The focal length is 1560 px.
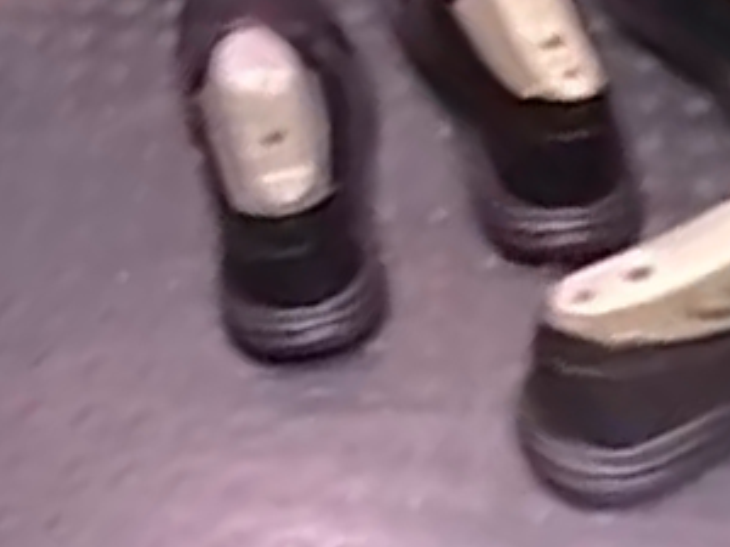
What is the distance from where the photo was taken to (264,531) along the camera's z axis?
2.407ft

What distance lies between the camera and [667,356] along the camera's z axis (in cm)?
68.4

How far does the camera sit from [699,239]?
0.680 meters

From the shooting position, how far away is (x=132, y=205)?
89.7cm

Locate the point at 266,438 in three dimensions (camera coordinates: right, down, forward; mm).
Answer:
(-49, 82, 776)

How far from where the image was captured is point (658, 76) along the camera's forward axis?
910 mm

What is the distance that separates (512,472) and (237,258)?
0.174 m

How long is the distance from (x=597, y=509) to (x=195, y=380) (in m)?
0.222

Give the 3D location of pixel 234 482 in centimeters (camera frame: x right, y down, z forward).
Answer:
(-6.3, 10.2, 75.7)

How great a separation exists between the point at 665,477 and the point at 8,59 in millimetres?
498

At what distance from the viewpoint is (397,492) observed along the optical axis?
0.743 m

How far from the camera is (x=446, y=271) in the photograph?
84.3 centimetres

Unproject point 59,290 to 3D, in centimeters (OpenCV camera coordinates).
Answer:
(-16.7, 1.0, 86.0)

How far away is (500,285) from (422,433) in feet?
0.346

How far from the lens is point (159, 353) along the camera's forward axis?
0.824m

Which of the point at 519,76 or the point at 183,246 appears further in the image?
the point at 183,246

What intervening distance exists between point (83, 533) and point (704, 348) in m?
0.306

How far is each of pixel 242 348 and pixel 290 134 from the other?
4.53 inches

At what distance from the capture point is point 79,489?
76.9 cm
